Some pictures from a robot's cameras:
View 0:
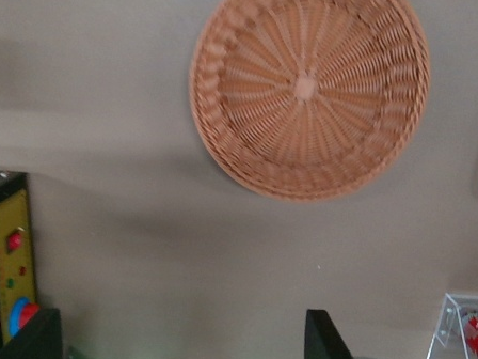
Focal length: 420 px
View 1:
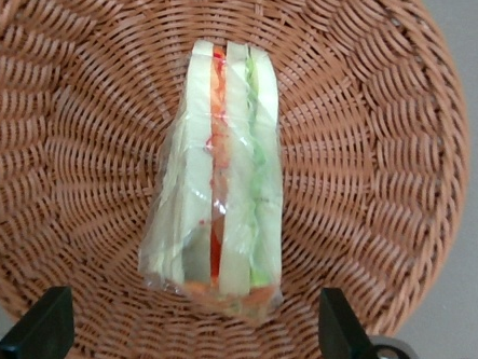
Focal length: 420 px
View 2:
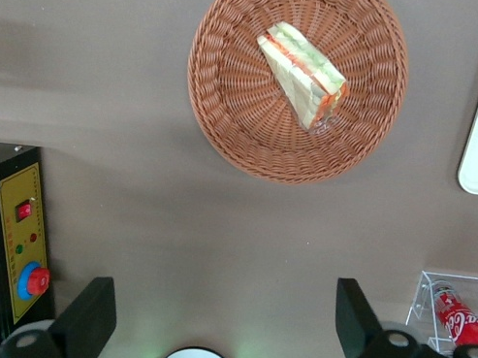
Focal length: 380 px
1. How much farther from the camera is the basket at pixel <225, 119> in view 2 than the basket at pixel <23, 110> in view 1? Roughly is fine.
295 mm
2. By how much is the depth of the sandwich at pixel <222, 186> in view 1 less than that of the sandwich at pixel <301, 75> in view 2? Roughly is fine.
257 mm
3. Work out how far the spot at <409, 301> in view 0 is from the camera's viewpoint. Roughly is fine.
657 mm
